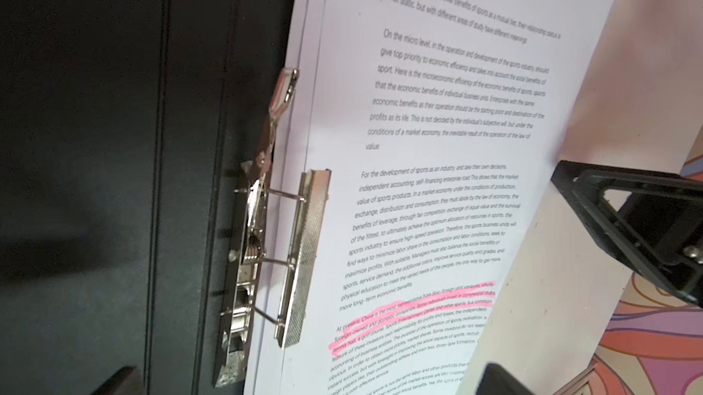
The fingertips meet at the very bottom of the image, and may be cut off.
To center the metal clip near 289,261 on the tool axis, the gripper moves 0.00 metres to the left and 0.01 metres up.
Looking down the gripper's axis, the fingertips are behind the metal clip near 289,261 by 0.04 metres.
